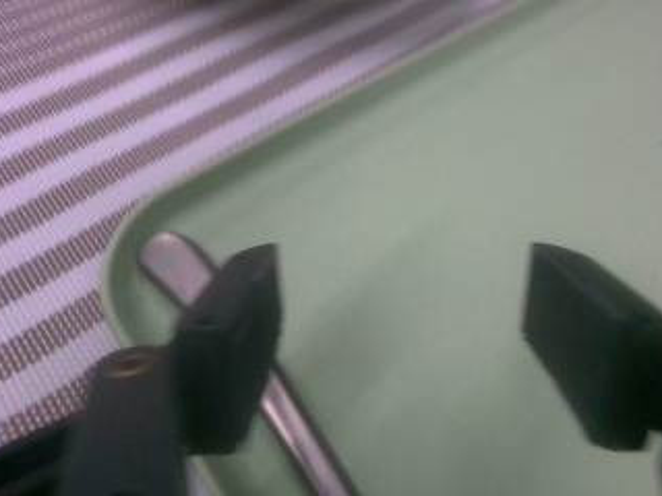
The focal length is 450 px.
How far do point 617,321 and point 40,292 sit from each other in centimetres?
16.1

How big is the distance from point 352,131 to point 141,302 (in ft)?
0.325

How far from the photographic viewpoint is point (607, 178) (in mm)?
173

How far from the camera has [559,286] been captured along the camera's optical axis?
0.084m

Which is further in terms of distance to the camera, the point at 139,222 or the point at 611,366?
the point at 139,222

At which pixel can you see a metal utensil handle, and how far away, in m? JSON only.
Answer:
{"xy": [288, 418], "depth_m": 0.130}

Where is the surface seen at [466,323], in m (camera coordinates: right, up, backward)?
(0.045, -0.025, -0.145)

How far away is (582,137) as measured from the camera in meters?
0.183

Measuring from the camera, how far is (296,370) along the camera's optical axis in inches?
5.38

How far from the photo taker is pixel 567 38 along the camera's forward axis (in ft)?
0.690

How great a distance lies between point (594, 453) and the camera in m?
0.127

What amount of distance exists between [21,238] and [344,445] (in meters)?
0.128

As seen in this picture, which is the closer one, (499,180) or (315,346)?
(315,346)

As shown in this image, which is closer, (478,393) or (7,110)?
(478,393)

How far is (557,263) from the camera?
0.281ft

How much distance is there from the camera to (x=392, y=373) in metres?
0.137

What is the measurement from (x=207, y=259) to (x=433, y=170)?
8.9 centimetres

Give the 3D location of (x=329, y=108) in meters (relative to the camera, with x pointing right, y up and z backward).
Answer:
(0.000, 0.054, -0.173)
